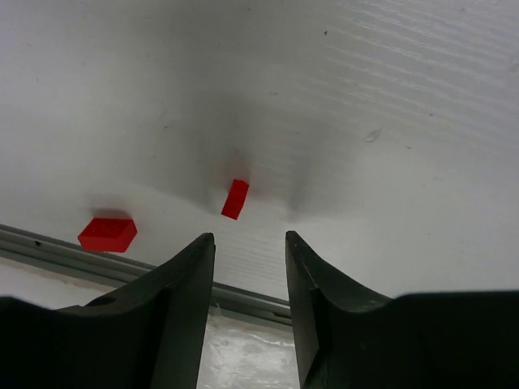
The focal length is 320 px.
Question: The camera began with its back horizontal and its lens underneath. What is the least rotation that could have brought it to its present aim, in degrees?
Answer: approx. 36 degrees

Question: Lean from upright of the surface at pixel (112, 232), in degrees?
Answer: approx. 5 degrees

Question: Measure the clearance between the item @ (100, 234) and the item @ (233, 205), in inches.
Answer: approx. 2 inches

